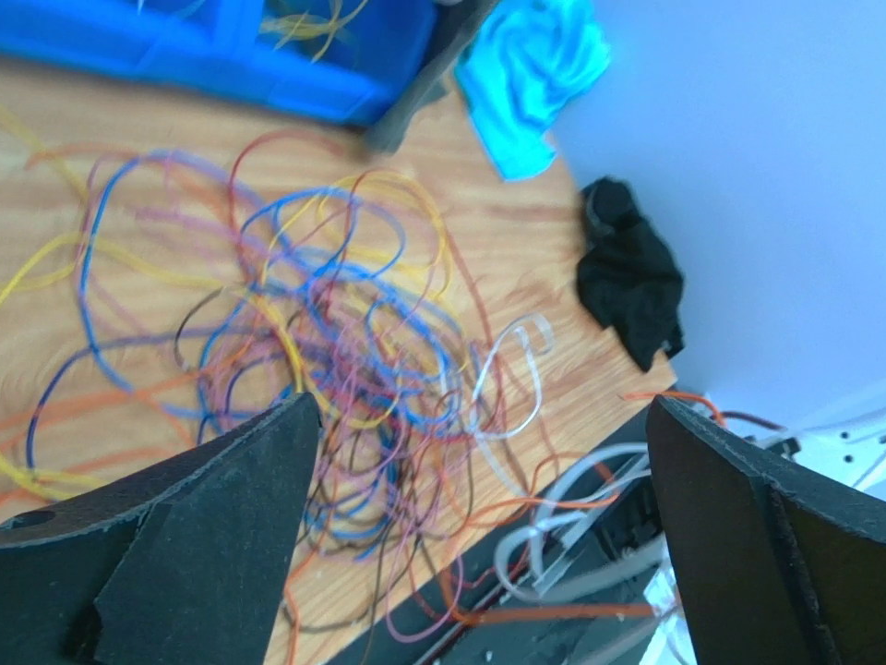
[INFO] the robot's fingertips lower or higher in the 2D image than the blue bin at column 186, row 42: lower
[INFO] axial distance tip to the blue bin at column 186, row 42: 25.0 cm
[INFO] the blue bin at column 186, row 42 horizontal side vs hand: left
